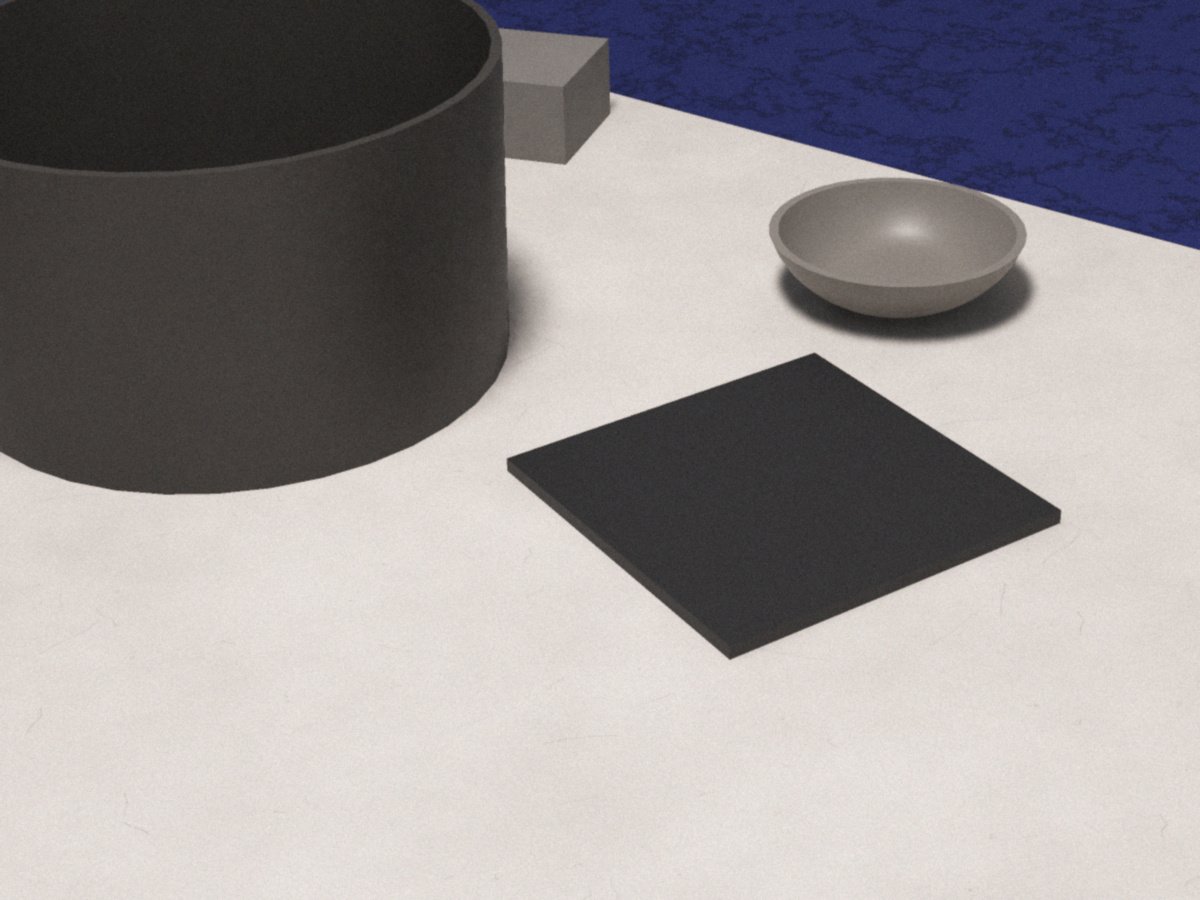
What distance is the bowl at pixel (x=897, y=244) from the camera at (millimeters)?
703 mm.
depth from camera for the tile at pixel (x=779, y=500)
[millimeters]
574 mm.
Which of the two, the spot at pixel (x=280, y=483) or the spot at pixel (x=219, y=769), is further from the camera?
The spot at pixel (x=280, y=483).
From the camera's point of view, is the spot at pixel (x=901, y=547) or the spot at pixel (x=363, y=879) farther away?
The spot at pixel (x=901, y=547).
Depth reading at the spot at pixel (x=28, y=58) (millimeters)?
668 mm.
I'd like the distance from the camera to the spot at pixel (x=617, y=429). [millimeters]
608 mm.
